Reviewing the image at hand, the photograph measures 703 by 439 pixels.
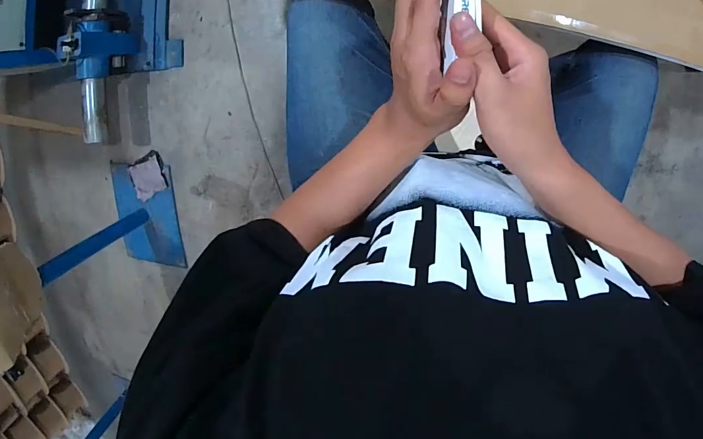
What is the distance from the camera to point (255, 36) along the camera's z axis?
4.149 ft

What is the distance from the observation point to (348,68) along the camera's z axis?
0.54 m

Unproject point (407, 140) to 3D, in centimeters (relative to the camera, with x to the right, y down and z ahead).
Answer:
(4.8, -6.9, 34.6)

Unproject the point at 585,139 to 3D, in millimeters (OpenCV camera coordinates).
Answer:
(320, -104, 481)

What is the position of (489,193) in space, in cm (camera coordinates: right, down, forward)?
(11.3, -2.1, 32.1)

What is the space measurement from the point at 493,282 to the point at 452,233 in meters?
0.05

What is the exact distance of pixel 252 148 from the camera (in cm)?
139.0

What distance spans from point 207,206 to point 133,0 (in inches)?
33.81

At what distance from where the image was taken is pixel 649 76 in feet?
1.60

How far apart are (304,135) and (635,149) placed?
1.599 ft

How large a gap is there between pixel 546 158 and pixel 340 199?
0.598 feet

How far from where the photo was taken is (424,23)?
259mm

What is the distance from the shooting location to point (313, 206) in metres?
0.38

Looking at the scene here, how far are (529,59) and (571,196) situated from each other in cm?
11.5

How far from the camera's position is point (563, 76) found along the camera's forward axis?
0.60 metres

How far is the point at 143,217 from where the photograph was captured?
159.7 cm

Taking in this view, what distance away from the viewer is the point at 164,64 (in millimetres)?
1362

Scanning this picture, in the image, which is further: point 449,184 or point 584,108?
point 584,108

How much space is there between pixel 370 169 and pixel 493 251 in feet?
0.45
